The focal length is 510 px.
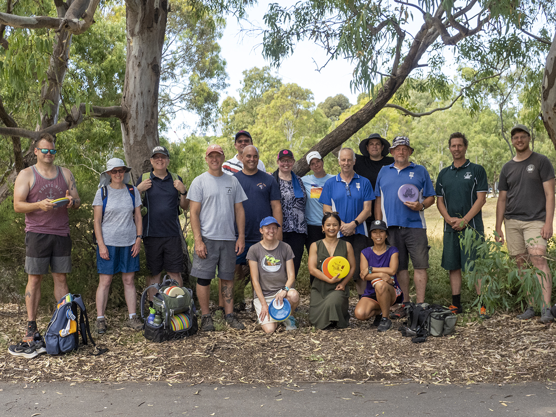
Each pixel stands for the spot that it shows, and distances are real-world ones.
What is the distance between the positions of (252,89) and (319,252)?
4356 cm

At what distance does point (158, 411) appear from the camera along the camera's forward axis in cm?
376

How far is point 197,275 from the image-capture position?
584cm

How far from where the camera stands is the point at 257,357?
489cm

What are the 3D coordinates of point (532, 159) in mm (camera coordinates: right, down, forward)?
(2953, -567, 5867)

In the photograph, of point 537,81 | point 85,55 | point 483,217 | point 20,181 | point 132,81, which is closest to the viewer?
point 20,181

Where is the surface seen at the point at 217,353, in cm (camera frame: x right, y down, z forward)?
(-60, 144, 503)

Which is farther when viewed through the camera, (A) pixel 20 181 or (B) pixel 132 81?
(B) pixel 132 81

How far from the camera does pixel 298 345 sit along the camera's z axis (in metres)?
5.22

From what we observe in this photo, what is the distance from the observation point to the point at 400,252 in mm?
6168

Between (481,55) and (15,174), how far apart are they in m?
8.83

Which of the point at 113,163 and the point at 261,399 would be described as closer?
the point at 261,399

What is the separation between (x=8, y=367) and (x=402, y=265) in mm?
4410

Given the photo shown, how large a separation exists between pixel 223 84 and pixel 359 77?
2671cm

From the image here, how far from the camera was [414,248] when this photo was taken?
6.09 m

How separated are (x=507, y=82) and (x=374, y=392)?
10.4m

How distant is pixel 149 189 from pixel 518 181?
434 cm

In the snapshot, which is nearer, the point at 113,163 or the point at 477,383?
the point at 477,383

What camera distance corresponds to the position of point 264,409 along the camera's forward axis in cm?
378

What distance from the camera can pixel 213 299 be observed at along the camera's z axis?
7.25 metres

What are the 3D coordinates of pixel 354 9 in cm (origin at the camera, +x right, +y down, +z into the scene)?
(81, -210, 534)

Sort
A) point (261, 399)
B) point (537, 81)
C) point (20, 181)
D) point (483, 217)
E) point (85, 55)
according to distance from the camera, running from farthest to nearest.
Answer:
1. point (483, 217)
2. point (85, 55)
3. point (537, 81)
4. point (20, 181)
5. point (261, 399)

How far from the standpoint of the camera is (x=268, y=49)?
340 inches
